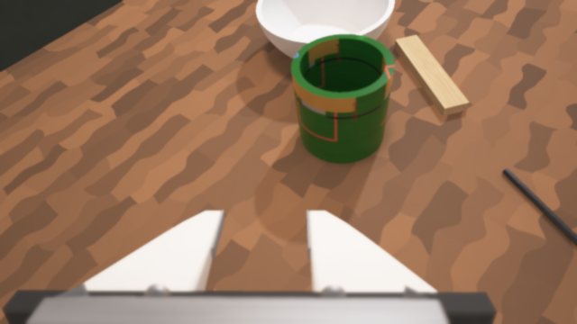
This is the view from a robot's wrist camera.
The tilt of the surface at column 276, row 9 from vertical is 26 deg.
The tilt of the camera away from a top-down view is 39 deg.
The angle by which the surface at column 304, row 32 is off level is 0 deg.
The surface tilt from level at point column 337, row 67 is 89 deg.
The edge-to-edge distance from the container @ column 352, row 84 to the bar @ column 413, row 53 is 4 centimetres.
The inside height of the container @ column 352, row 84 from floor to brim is 5 centimetres.
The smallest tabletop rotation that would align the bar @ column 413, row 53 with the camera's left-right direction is 77 deg.
